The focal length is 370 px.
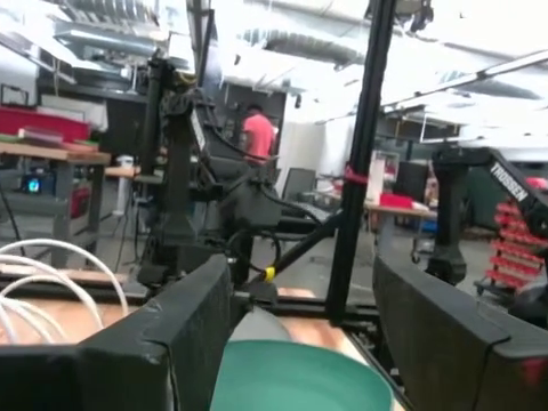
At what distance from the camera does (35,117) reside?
7.186 feet

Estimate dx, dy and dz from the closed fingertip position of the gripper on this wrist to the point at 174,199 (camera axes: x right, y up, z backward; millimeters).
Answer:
(-192, 31, -563)

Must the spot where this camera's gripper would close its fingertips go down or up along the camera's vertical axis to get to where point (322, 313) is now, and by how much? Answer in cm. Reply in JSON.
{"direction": "down", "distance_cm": 21.5}

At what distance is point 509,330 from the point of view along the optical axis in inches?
2.50

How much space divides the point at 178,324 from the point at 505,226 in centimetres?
449.3

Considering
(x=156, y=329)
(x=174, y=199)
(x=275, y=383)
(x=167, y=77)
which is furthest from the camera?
(x=167, y=77)

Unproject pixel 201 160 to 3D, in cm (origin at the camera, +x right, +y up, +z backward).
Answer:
(-10.8, 6.7, -55.0)

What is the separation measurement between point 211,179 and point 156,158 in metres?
0.808

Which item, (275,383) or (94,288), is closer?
(275,383)

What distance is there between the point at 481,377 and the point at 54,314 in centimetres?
72.2

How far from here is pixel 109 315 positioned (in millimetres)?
659

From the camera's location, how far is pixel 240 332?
25.08 inches

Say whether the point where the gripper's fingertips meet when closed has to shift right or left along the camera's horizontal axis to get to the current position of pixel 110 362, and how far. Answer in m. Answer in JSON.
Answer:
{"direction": "left", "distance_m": 0.028}

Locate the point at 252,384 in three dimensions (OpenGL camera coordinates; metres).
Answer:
(-0.027, -0.229, -0.469)

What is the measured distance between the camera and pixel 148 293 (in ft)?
2.361

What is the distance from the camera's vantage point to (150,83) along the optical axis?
125.4cm

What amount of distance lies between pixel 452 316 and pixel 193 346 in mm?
49

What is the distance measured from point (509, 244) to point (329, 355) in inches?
156.47

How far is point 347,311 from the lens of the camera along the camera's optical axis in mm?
809

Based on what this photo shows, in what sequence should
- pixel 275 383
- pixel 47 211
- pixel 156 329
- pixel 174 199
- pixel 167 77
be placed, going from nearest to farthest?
pixel 156 329
pixel 275 383
pixel 174 199
pixel 167 77
pixel 47 211

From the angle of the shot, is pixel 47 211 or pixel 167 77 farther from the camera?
pixel 47 211

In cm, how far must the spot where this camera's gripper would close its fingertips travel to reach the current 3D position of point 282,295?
82.3

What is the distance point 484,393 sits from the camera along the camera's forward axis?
6.0 cm

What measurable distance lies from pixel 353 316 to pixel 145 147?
2.866ft

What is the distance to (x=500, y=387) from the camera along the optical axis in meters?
0.057

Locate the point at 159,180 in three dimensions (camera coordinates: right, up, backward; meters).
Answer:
(-0.384, 0.082, -1.236)

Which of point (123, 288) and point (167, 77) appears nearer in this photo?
point (123, 288)
